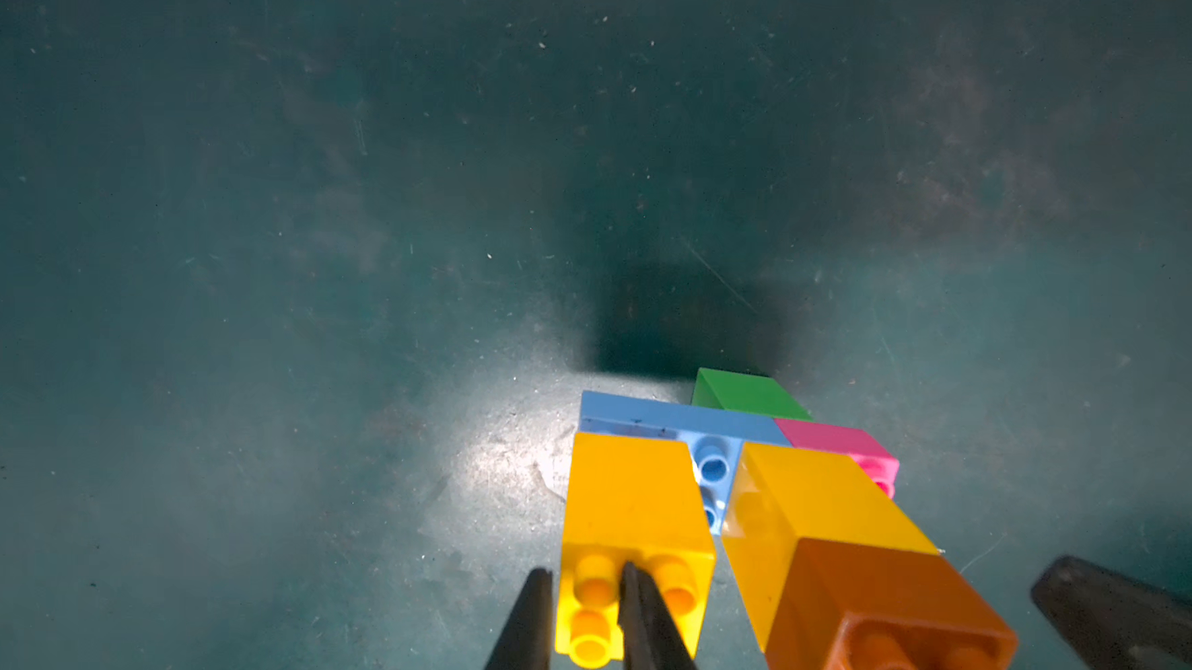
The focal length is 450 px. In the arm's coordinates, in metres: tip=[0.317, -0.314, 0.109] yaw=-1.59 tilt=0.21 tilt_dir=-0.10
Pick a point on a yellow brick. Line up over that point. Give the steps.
Yellow brick: pixel (630, 490)
Where the gripper would land: (589, 602)
Gap right in the picture ≈ 0.010 m
Gap up in the picture ≈ 0.015 m
Picture right, in the arm's axes = (cos(yaw), sin(yaw)) = (cos(-1.59), sin(-1.59)) = (-0.019, -1.000)
Picture up, in the arm's axes = (-sin(yaw), cos(yaw)) = (1.000, -0.019)
Move = gap right × picture right + gap up × picture up = 0.010 × (-0.019, -1.000) + 0.015 × (1.000, -0.019) = (0.015, -0.010) m
Target = tip + move = (0.317, -0.314) + (0.015, -0.010) = (0.332, -0.324) m
Distance to move = √(0.015² + (-0.010)²) = 0.018 m
Lined up before the move (within 0.02 m)? 0.018 < 0.02, so yes
